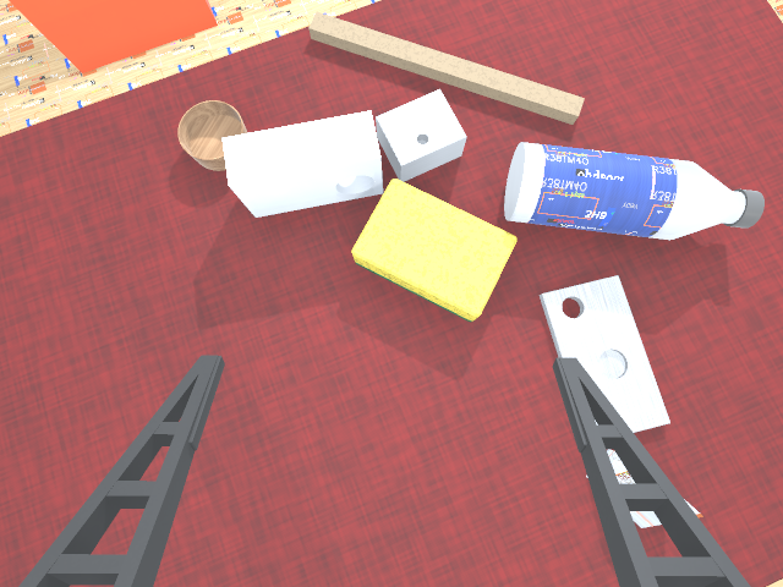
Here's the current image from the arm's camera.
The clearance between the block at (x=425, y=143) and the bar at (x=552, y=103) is 3.1 cm.
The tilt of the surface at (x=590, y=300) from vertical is 89 degrees.
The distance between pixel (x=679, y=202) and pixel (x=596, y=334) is 11.7 cm.
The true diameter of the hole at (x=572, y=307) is 1.8 cm.
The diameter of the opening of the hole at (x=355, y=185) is 3.3 cm.
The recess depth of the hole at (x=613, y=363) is 0.4 cm.
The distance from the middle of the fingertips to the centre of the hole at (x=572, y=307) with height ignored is 15.9 cm.
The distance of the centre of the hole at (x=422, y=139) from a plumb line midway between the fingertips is 19.7 cm.
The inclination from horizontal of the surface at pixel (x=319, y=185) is 90 degrees.
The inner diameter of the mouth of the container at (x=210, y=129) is 5.5 cm.
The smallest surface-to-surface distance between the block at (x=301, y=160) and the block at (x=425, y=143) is 0.8 cm.
